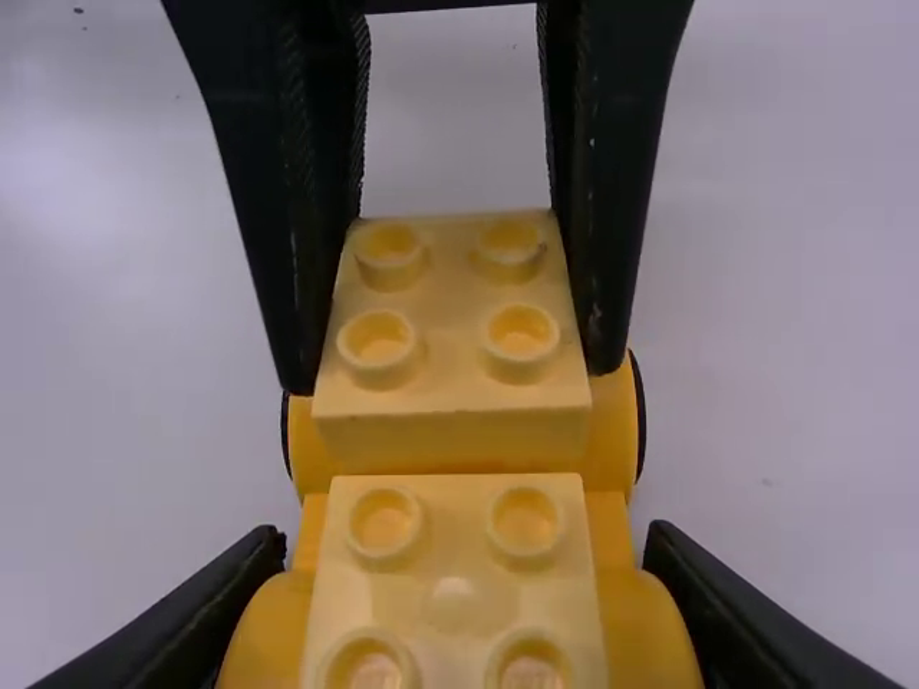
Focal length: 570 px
jaw alignment to the taller pale block at pixel [451, 315]	Left 0 centimeters, up 5 centimeters
